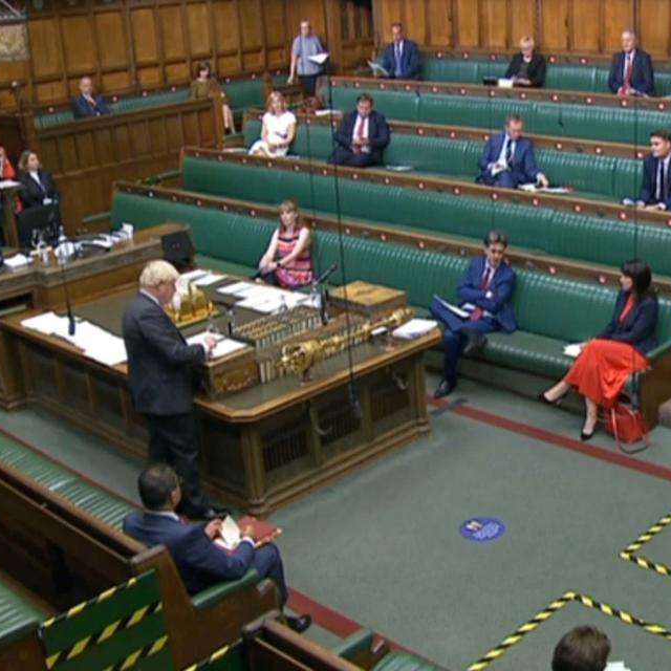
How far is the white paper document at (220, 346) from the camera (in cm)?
662.1
